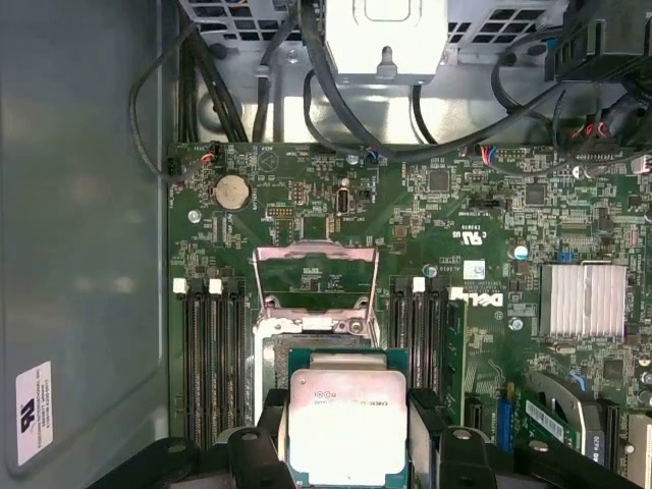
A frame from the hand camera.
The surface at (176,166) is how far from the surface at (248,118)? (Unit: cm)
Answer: They're about 5.6 centimetres apart.
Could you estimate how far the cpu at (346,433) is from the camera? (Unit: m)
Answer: Roughly 0.148 metres.
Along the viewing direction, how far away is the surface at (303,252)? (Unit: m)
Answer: 0.195 metres or so.
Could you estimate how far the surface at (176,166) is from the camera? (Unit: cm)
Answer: Depth: 23.7 centimetres.
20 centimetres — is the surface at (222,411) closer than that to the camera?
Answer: no
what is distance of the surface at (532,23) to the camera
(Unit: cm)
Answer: Approximately 22.2 centimetres.
